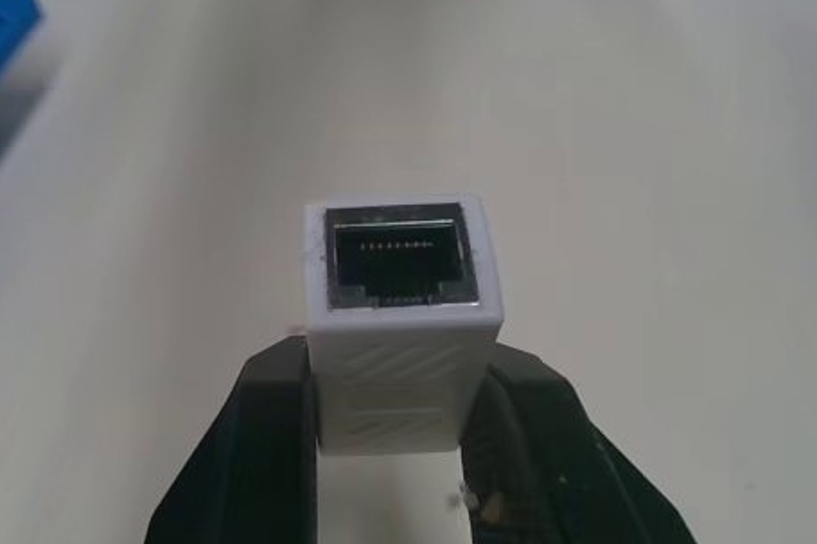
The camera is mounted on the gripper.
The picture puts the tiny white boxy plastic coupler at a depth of 7.5 cm.
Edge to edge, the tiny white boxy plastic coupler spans 2.1 cm.
